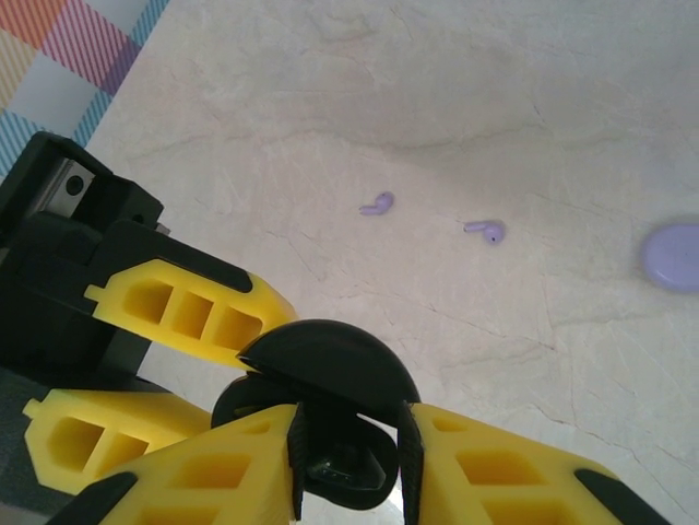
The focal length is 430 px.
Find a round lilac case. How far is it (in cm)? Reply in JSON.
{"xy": [671, 248], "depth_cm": 29.6}
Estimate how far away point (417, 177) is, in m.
0.399
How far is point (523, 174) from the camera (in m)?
0.363
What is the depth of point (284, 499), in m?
0.070
